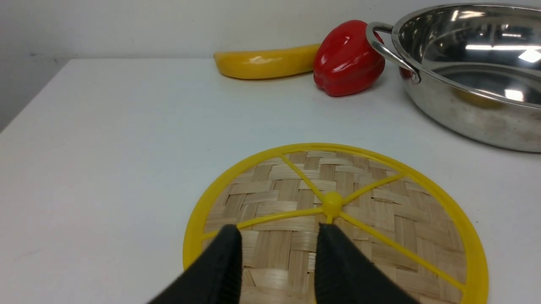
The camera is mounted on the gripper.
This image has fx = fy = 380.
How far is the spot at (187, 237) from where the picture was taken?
29.8 centimetres.
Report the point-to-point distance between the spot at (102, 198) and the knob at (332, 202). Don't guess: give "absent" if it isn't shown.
19.9 centimetres or so.
